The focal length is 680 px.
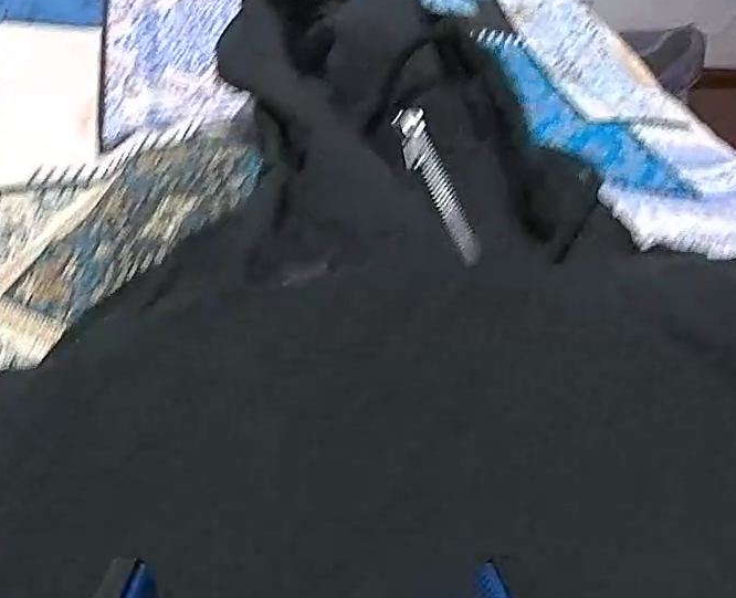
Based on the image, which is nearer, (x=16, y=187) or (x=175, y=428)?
(x=175, y=428)

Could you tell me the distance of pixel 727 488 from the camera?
0.206 m

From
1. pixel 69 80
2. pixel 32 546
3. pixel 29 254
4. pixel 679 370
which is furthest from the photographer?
pixel 69 80

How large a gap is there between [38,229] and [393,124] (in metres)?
0.225

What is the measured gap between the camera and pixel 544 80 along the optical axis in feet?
1.926

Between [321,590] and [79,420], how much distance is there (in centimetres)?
11.7

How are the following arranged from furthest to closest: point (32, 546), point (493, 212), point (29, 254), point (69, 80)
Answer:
point (69, 80), point (29, 254), point (493, 212), point (32, 546)

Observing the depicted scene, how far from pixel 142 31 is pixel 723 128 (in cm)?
166.9

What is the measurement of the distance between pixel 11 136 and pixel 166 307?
0.271m

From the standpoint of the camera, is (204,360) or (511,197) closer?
(204,360)

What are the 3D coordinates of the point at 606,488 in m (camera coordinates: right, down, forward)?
(0.079, 0.059, 0.206)

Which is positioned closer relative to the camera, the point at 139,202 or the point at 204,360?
the point at 204,360

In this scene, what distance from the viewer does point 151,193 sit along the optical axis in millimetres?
373

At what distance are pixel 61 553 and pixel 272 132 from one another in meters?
0.218

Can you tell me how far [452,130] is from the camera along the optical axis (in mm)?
327

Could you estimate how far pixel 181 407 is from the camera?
0.233 meters

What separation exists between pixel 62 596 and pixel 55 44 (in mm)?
486

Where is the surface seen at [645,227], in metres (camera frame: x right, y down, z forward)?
(0.165, -0.047, 0.382)

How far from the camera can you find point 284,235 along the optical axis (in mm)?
288

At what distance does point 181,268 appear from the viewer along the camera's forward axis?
272mm

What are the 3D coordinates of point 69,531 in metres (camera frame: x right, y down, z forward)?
(-0.102, 0.077, 0.206)

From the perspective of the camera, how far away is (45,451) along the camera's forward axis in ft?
0.754

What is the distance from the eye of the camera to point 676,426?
223mm
